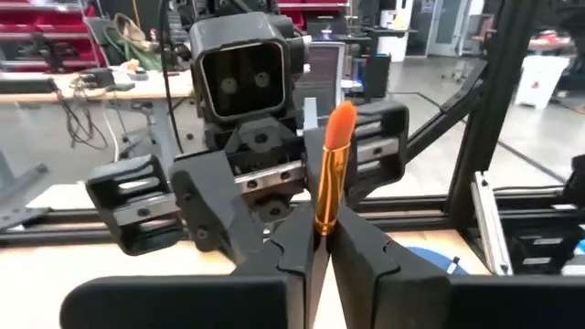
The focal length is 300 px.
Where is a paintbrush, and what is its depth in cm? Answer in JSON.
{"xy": [331, 169], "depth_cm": 8.3}
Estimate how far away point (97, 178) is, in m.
0.146
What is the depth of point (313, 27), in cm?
332.9
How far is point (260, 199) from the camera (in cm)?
18.2
